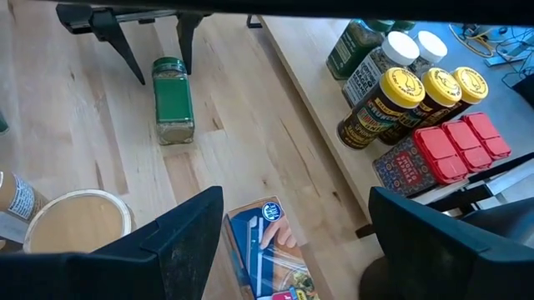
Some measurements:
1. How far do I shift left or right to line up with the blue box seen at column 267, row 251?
Looks like 0.015m left.
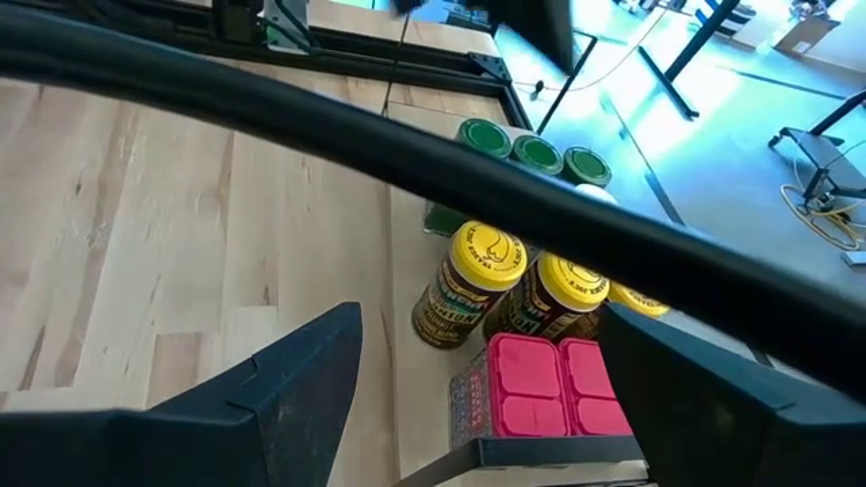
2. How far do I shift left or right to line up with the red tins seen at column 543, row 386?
Looks like 0.050m right.
